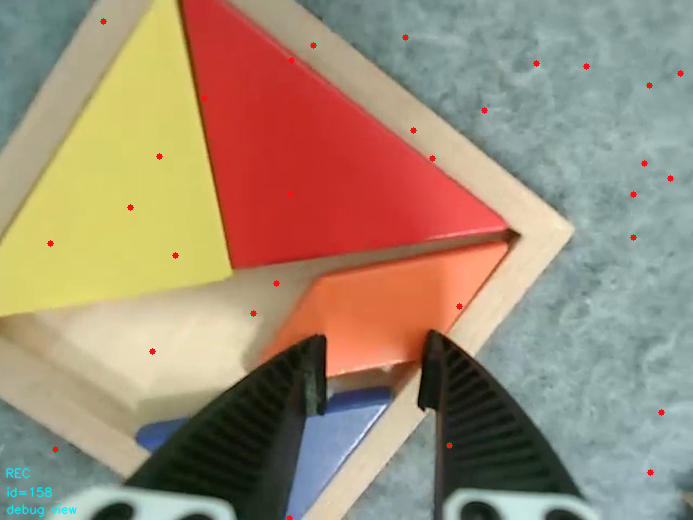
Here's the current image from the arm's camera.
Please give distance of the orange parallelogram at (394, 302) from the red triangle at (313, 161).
4.1 cm.
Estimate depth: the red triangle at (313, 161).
11.6 cm.
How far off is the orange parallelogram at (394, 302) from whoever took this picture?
12.5 cm.
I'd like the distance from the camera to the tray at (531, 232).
11.9 cm.
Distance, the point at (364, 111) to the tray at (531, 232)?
5.0 cm.
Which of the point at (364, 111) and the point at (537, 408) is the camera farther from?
The point at (537, 408).
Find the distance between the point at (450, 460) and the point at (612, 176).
8.3 cm.
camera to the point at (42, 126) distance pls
11.1 cm.
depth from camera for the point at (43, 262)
11.7 cm.
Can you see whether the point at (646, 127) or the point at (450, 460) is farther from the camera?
The point at (646, 127).
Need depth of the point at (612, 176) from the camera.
12.4 cm.
